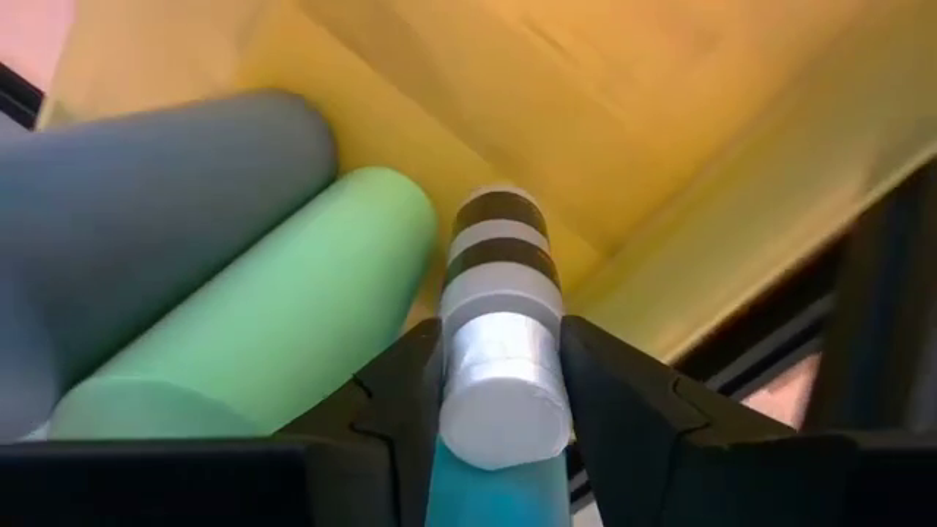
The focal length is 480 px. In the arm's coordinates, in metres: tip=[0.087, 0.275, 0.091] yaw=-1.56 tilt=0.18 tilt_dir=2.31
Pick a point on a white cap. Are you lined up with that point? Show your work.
White cap: at (504, 417)
Where the gripper would land: (512, 340)
Error right in the picture ≈ -0.001 m
Error up in the picture ≈ -0.001 m
Picture right, in the arm's axes = (cos(yaw), sin(yaw)) = (cos(-1.56), sin(-1.56)) = (0.011, -1.000)
Picture up, in the arm's axes = (-sin(yaw), cos(yaw)) = (1.000, 0.011)
Move = error right × picture right + error up × picture up = -0.001 × (0.011, -1.000) + (-0.001) × (1.000, 0.011) = (-0.001, 0.001) m
New position = tip + move = (0.087, 0.275) + (-0.001, 0.001) = (0.086, 0.276) m
Length of the move = √((-0.001)² + 0.001²) = 0.001 m
Lined up (within 0.02 m)? 0.001 < 0.02, so yes
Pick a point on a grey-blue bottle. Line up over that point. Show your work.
Grey-blue bottle: at (147, 220)
Where the gripper would land: (512, 340)
Error right in the picture ≈ -0.075 m
Error up in the picture ≈ 0.030 m
Picture right, in the arm's axes = (cos(yaw), sin(yaw)) = (cos(-1.56), sin(-1.56)) = (0.011, -1.000)
Picture up, in the arm's axes = (-sin(yaw), cos(yaw)) = (1.000, 0.011)
Move = error right × picture right + error up × picture up = -0.075 × (0.011, -1.000) + 0.030 × (1.000, 0.011) = (0.029, 0.075) m
New position = tip + move = (0.087, 0.275) + (0.029, 0.075) = (0.116, 0.350) m
Length of the move = √(0.029² + 0.075²) = 0.080 m
Lined up before the move (within 0.02 m)? 0.080 ≥ 0.02, so no
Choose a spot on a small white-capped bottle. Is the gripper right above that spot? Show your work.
Small white-capped bottle: at (502, 365)
Where the gripper would land: (512, 340)
Error right in the picture ≈ -0.002 m
Error up in the picture ≈ 0.009 m, ignoring height (the point only appears below the landing spot because of the viewpoint)
Picture right, in the arm's axes = (cos(yaw), sin(yaw)) = (cos(-1.56), sin(-1.56)) = (0.011, -1.000)
Picture up, in the arm's axes = (-sin(yaw), cos(yaw)) = (1.000, 0.011)
Move = error right × picture right + error up × picture up = -0.002 × (0.011, -1.000) + 0.009 × (1.000, 0.011) = (0.009, 0.002) m
New position = tip + move = (0.087, 0.275) + (0.009, 0.002) = (0.096, 0.277) m
Length of the move = √(0.009² + 0.002²) = 0.009 m
Lined up (within 0.02 m)? 0.009 < 0.02, so yes
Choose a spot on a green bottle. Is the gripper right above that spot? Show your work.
Green bottle: at (278, 306)
Where the gripper would land: (512, 340)
Error right in the picture ≈ -0.050 m
Error up in the picture ≈ 0.012 m
Picture right, in the arm's axes = (cos(yaw), sin(yaw)) = (cos(-1.56), sin(-1.56)) = (0.011, -1.000)
Picture up, in the arm's axes = (-sin(yaw), cos(yaw)) = (1.000, 0.011)
Move = error right × picture right + error up × picture up = -0.050 × (0.011, -1.000) + 0.012 × (1.000, 0.011) = (0.011, 0.050) m
New position = tip + move = (0.087, 0.275) + (0.011, 0.050) = (0.098, 0.325) m
Length of the move = √(0.011² + 0.050²) = 0.051 m
Lined up (within 0.02 m)? 0.051 ≥ 0.02, so no
